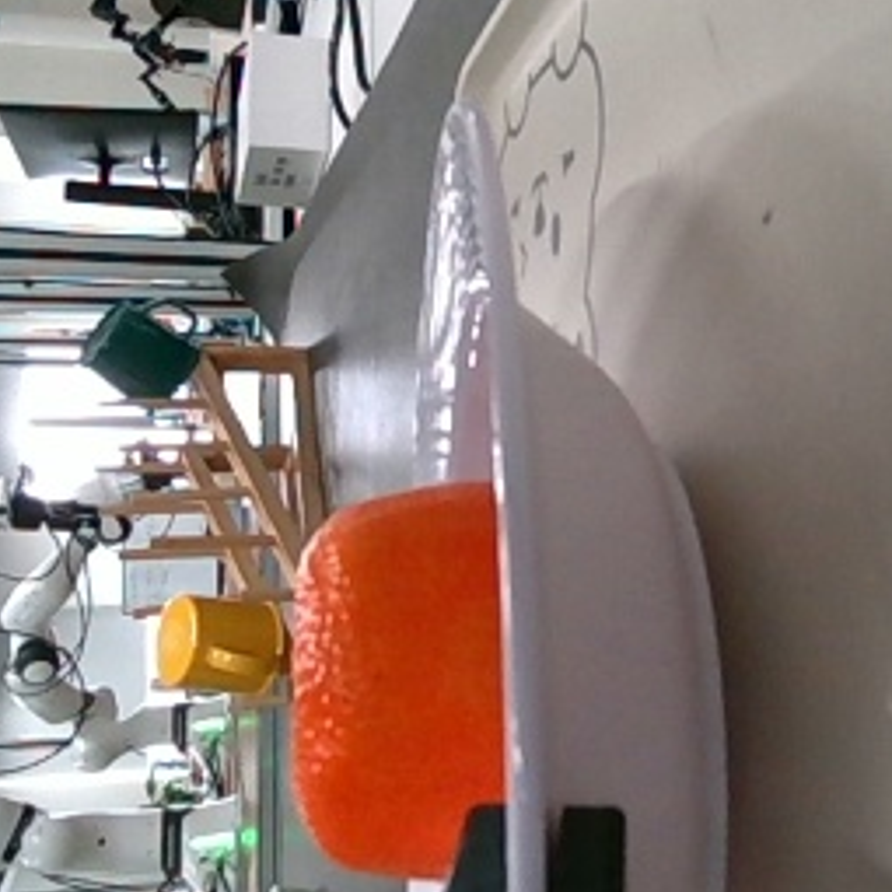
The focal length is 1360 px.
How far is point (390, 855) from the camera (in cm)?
20.5
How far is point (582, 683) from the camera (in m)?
0.162
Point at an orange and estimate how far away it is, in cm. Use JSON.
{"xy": [397, 641], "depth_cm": 20.1}
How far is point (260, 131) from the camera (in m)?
1.043
